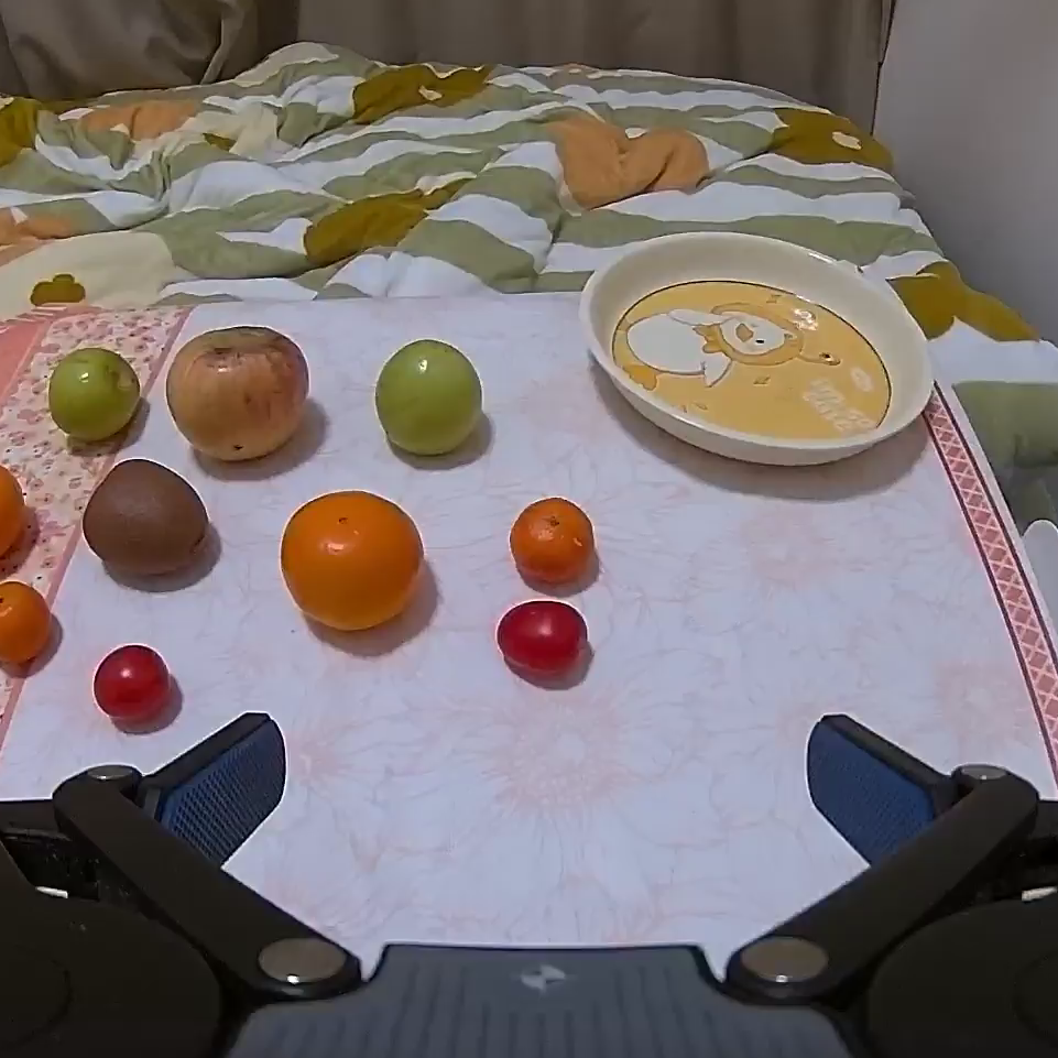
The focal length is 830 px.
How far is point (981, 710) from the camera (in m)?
0.32
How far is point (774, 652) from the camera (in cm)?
33.9
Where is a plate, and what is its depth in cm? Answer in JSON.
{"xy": [757, 349], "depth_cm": 46.4}
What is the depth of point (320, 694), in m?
0.32
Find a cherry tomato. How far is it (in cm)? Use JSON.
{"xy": [543, 637], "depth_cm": 31.9}
